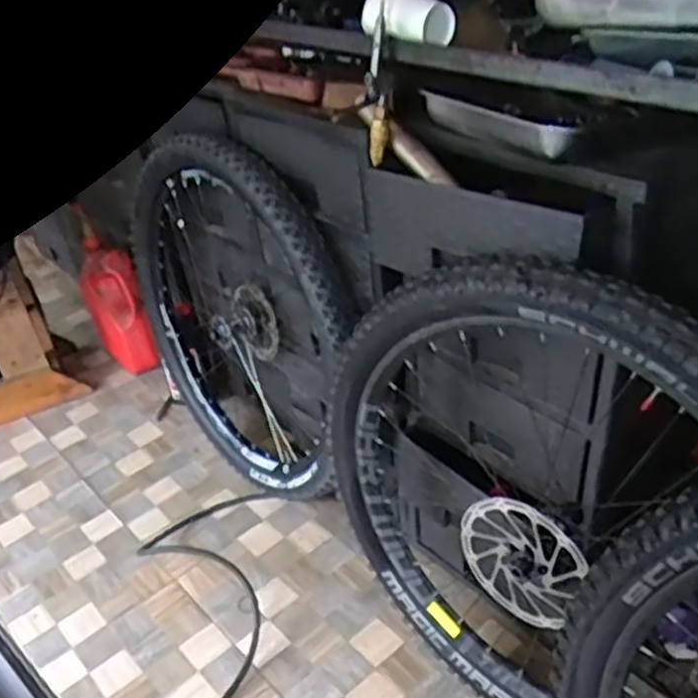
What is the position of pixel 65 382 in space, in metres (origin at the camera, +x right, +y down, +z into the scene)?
(-0.677, 0.081, 1.863)

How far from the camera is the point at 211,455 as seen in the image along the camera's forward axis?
1669mm

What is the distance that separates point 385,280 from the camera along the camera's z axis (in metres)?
1.052

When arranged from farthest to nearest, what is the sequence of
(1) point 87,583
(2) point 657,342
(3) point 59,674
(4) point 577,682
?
1. (1) point 87,583
2. (3) point 59,674
3. (4) point 577,682
4. (2) point 657,342

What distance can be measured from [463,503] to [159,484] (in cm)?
72.5

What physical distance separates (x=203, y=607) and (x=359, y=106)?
0.881 meters

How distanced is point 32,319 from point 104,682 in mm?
871

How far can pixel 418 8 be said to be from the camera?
34.60 inches

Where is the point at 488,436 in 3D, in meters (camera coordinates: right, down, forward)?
(0.204, 0.127, 1.113)

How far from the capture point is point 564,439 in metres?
0.971

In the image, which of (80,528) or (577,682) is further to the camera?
(80,528)

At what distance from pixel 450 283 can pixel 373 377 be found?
21.2 cm

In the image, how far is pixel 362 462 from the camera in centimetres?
109.4

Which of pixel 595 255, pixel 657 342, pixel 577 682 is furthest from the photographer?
pixel 595 255

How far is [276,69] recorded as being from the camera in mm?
1162

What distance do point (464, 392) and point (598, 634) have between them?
1.410 feet

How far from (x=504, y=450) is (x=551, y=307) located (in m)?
0.405

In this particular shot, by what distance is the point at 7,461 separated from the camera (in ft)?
5.662

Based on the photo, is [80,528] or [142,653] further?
[80,528]

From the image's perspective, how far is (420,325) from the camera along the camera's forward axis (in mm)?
883

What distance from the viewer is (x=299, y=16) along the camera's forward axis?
1.017 m

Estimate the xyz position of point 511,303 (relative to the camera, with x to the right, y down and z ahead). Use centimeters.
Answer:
(16.6, -4.6, 77.9)

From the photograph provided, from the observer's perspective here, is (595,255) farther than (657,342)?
Yes
